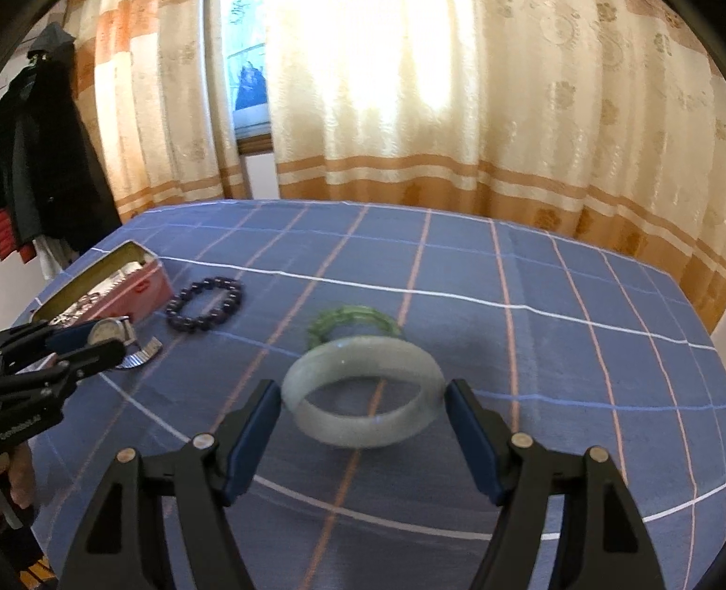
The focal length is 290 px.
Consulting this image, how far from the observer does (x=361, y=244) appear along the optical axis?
1.079 feet

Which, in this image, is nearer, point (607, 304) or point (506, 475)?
point (506, 475)

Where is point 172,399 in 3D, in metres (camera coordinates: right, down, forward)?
(-0.139, 0.074, 0.166)

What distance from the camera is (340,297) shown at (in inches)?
10.01

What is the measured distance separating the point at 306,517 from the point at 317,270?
0.740ft

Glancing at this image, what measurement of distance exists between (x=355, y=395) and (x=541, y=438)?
12.3cm

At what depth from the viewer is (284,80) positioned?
587mm

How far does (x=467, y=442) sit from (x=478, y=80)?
70.0cm

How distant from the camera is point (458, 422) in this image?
94mm

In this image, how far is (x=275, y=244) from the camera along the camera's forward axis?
0.34 m

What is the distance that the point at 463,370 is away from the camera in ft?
0.60

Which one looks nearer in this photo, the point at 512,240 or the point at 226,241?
the point at 512,240

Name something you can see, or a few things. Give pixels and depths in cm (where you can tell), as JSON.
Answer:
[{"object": "pale jade bangle", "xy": [368, 352]}, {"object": "green bracelet", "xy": [352, 324]}, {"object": "dark coat", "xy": [39, 166]}, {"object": "blue checked cloth", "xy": [557, 364], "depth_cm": 17.9}]

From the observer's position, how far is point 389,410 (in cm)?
16.4

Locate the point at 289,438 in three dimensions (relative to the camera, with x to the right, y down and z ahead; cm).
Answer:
(-4.3, 8.3, 15.0)

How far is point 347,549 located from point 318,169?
843 millimetres

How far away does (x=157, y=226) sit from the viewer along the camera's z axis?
0.46 m

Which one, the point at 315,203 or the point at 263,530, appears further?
the point at 315,203
